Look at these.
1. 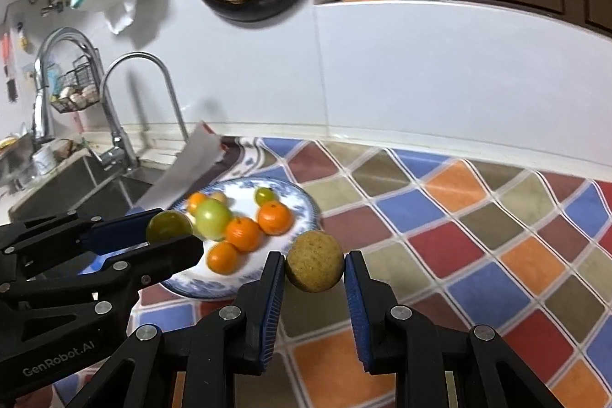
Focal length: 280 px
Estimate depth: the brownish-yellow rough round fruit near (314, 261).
111 millimetres.

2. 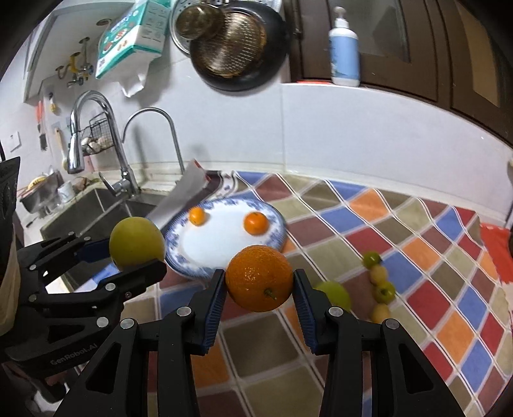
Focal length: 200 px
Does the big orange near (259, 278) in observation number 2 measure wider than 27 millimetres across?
Yes.

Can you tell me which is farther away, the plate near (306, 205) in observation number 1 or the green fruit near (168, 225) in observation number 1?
The plate.

